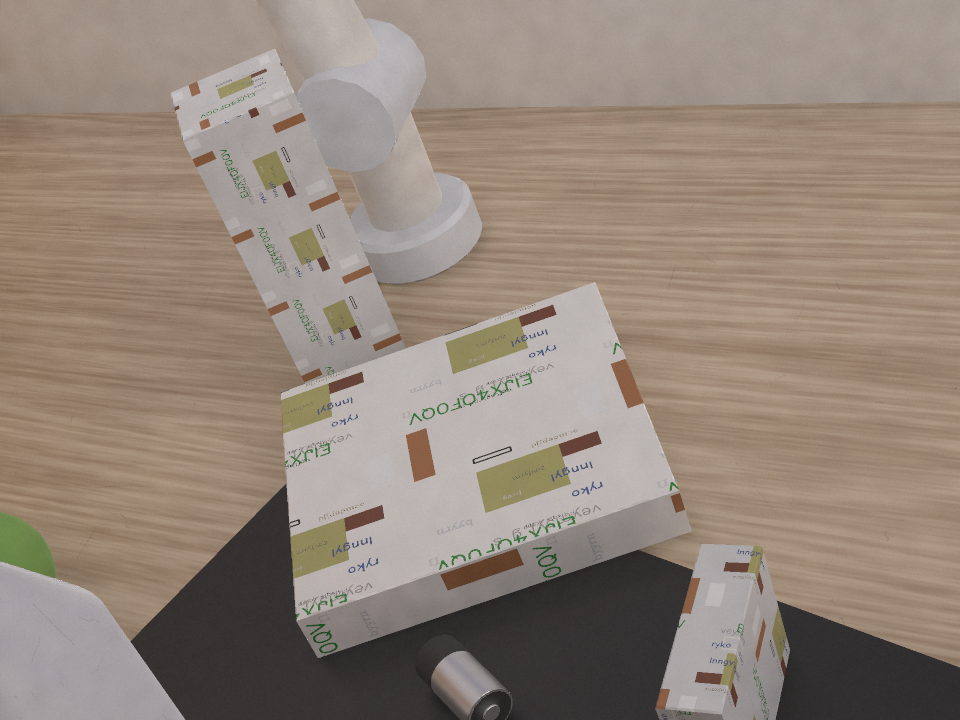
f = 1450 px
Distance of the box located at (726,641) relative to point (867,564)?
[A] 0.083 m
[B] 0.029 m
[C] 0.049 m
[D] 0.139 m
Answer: D
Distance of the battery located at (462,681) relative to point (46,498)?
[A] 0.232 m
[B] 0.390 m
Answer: B
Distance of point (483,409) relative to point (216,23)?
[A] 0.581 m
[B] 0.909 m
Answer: A
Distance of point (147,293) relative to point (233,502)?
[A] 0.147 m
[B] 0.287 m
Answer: B
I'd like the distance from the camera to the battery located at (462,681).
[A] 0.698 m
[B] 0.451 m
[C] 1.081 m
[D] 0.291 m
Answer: A
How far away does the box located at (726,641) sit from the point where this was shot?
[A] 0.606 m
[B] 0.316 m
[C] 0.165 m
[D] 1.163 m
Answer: A
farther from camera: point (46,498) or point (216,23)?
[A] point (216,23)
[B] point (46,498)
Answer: A
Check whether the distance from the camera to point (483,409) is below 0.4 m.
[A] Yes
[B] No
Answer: B
